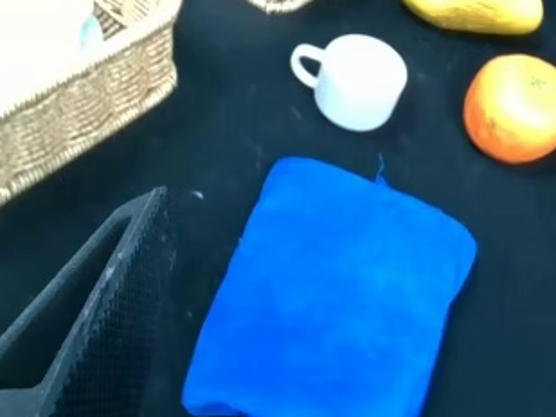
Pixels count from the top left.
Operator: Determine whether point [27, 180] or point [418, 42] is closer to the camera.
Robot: point [27, 180]
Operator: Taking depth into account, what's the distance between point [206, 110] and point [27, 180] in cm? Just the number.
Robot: 11.3
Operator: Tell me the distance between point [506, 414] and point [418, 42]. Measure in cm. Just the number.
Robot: 28.3
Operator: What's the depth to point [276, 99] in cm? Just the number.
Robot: 39.4
